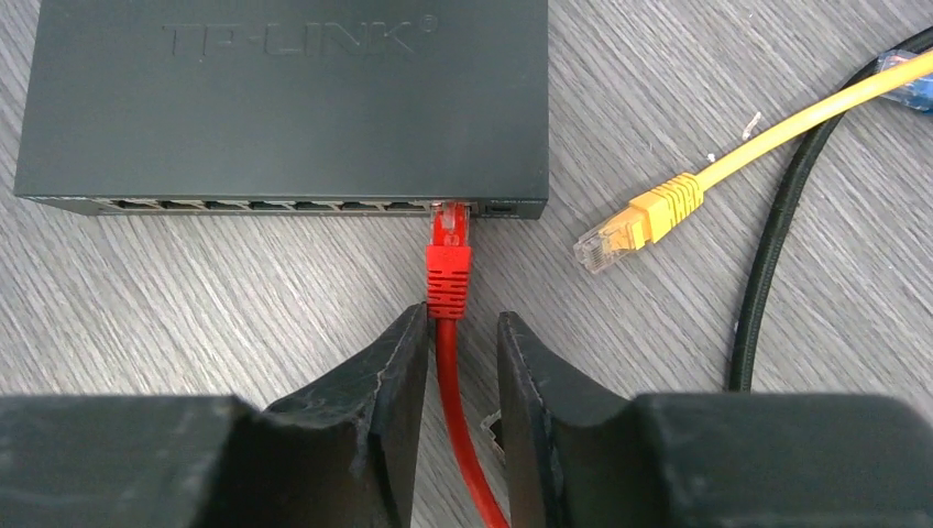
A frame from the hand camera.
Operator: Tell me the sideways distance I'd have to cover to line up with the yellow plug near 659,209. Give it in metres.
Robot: Looks like 0.060 metres right.
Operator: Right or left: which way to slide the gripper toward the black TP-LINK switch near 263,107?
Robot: From what I can see, left.
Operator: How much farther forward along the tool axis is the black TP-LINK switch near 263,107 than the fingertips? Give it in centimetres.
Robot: Something like 4.2 centimetres.
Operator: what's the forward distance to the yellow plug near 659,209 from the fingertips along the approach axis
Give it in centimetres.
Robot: 2.2 centimetres ahead.
